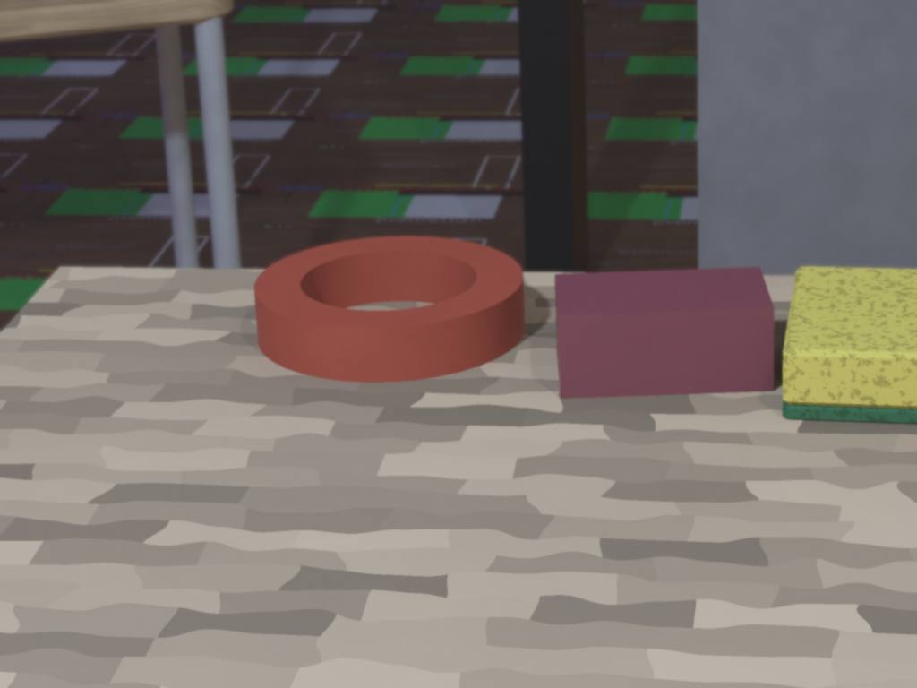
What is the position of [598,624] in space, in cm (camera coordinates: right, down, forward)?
(4.5, 9.1, 76.6)

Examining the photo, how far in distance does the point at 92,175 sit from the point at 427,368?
2472 millimetres

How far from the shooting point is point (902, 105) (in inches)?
85.42

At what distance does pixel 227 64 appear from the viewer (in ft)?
12.910

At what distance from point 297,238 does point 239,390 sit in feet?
6.937

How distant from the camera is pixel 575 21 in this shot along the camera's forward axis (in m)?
2.719

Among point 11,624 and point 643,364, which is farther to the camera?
point 643,364

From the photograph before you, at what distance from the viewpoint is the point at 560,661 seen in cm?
74.4

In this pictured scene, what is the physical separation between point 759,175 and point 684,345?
130.2 cm

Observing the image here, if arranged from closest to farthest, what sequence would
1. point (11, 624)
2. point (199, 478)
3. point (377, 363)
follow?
point (11, 624), point (199, 478), point (377, 363)

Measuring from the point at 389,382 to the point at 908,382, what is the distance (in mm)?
211

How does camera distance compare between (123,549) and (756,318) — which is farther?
(756,318)

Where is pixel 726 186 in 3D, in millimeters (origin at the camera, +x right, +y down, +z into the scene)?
(252, -148, 2222)

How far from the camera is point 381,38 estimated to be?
4066mm

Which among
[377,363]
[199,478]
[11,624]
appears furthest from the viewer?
[377,363]

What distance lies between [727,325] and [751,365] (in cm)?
2.0

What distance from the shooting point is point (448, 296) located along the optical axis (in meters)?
1.046

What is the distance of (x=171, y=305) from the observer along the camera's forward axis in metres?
1.064

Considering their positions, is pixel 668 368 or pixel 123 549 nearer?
pixel 123 549

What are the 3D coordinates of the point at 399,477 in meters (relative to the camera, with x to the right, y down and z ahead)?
(-0.022, 0.050, 0.879)

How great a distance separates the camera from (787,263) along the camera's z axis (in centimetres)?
224.1

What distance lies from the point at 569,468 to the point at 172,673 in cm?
19.7

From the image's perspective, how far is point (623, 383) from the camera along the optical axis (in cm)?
94.2
